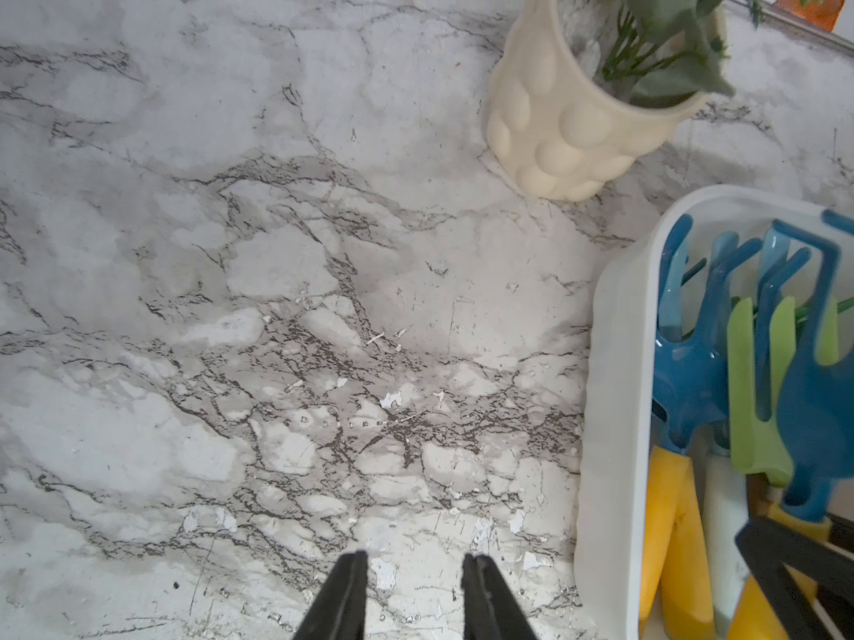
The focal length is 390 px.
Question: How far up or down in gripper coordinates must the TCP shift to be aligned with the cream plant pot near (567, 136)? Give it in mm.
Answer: Up: 91mm

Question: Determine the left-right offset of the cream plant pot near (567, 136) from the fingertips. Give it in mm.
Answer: Right: 75mm

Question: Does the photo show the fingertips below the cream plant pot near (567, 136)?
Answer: Yes

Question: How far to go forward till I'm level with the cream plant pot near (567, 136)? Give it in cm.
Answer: Approx. 15.0cm

